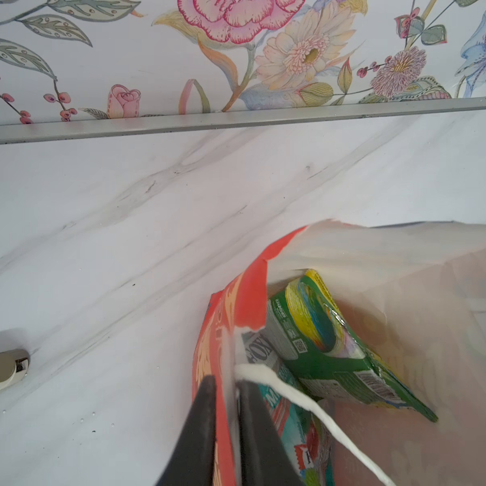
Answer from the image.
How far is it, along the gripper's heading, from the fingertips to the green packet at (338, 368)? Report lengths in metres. 0.091 m
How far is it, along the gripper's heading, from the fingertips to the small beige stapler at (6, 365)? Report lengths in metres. 0.128 m
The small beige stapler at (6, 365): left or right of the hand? Left
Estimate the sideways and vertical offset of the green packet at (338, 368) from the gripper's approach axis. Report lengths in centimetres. Right 9.0 cm, down 10.3 cm
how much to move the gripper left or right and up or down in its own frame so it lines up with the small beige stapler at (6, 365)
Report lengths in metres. Left 0.223 m, down 0.143 m
